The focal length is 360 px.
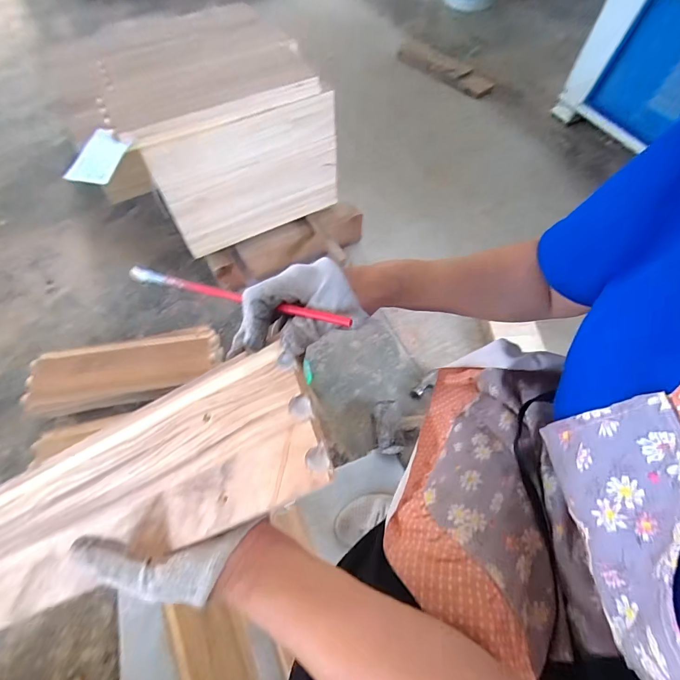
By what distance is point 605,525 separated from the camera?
23.1 centimetres

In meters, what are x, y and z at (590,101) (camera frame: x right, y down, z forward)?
(0.900, -0.855, 1.292)

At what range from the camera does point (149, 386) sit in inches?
30.19

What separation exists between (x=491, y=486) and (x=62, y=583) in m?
0.378

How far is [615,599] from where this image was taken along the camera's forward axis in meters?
0.225

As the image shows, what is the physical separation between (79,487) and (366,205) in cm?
107.6

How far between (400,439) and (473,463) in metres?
0.375

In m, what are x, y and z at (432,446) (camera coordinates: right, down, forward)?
(0.118, 0.136, 0.460)

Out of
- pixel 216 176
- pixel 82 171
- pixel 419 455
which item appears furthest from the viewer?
pixel 216 176

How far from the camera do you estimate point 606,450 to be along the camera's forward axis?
232mm

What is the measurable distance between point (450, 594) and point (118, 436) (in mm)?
302

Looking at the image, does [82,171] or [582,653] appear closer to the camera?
[582,653]

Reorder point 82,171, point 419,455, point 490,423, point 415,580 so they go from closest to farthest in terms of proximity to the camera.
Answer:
point 415,580
point 490,423
point 419,455
point 82,171

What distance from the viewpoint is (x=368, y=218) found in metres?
1.166

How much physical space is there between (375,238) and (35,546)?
42.86 inches

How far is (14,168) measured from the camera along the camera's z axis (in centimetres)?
114.8

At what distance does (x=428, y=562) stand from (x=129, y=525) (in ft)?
0.792

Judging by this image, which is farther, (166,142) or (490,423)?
(166,142)

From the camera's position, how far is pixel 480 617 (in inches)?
10.48

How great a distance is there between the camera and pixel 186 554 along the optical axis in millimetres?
258

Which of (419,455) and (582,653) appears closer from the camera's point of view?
(582,653)

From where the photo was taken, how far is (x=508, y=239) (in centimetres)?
131.2

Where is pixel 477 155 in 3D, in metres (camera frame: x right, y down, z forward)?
(0.514, -0.688, 1.344)
